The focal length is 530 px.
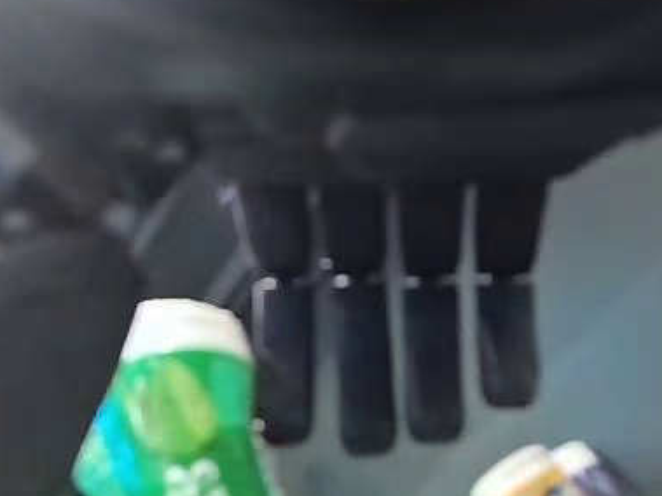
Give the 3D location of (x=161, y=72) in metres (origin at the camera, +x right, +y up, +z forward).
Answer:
(-0.016, 0.017, 0.056)

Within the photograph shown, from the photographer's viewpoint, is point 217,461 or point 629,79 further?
point 217,461

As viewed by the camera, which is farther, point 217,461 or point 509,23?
point 217,461

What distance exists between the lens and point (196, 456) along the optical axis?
3.75 inches

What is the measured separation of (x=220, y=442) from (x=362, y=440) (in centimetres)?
3.1

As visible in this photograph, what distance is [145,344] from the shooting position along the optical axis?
11.0 centimetres

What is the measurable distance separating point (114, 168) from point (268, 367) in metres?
0.065

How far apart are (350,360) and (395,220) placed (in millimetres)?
34

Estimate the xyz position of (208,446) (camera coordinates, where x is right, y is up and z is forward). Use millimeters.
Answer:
(-22, -36, 97)

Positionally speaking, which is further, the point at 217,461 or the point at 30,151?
the point at 217,461

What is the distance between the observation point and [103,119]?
0.198ft

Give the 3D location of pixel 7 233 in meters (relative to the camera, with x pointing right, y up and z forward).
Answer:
(-0.033, 0.001, 0.061)

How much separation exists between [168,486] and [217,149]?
59 millimetres

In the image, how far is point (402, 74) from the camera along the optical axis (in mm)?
54

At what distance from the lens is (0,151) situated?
0.062 m

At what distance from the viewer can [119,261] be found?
6.6 cm

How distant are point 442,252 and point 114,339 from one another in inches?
2.77

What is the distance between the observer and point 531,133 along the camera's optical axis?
2.39 inches

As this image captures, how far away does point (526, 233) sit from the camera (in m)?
0.109

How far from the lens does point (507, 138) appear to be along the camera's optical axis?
62 millimetres

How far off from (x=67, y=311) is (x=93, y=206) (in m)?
0.012
